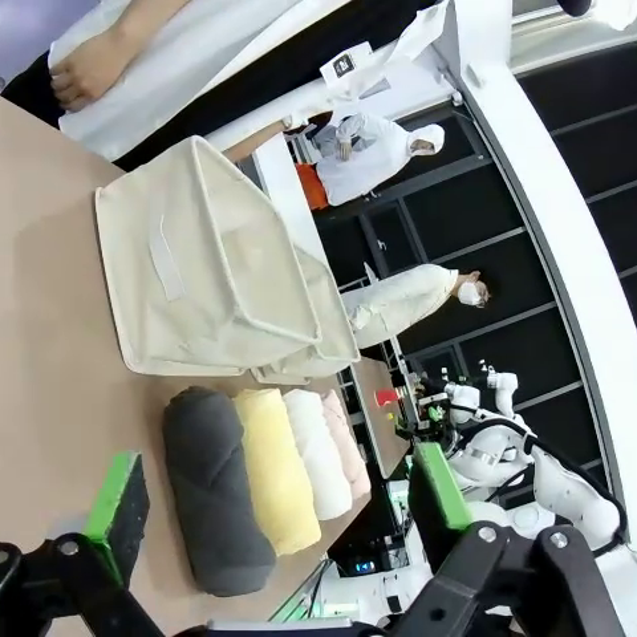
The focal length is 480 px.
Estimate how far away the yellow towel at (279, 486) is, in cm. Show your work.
True size ~ 21.0 cm
Edge pixels: (258, 391), (294, 553)
Apparent size = sqrt((294 - 258)**2 + (553 - 391)**2) = 166 px
Distance = focal length * true size / apparent size = 480 * 21.0 / 166 = 60.7 cm
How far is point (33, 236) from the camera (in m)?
0.40
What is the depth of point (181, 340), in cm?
45.7
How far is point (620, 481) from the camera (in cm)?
312.1
